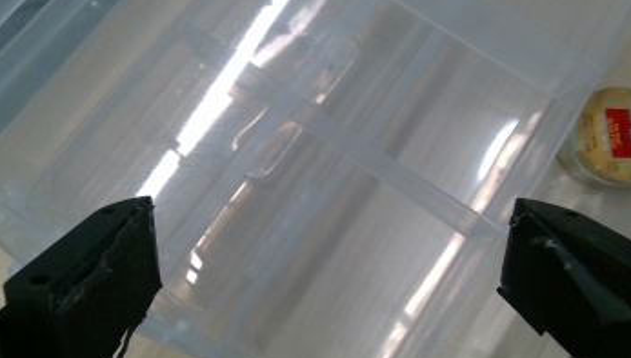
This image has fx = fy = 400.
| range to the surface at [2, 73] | 11.5 inches. |
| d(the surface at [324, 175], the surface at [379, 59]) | 4.2 inches. |
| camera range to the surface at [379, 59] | 12.6 inches. |
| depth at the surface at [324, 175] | 11.5 inches. |
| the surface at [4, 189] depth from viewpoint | 10.6 inches. |
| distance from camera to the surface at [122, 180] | 11.0 inches. |
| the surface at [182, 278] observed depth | 10.4 inches. |
